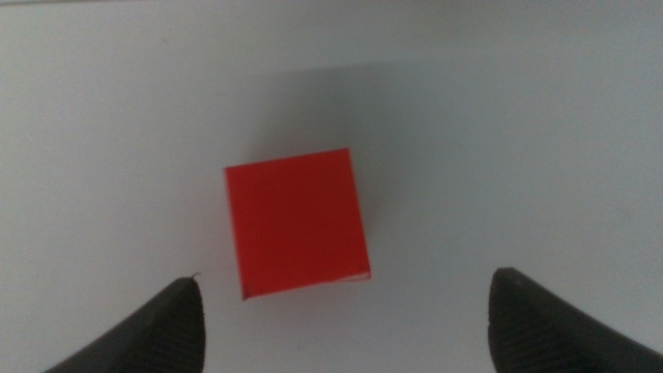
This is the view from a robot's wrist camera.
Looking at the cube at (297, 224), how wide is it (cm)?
4.9 centimeters

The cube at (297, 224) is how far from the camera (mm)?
179 millimeters

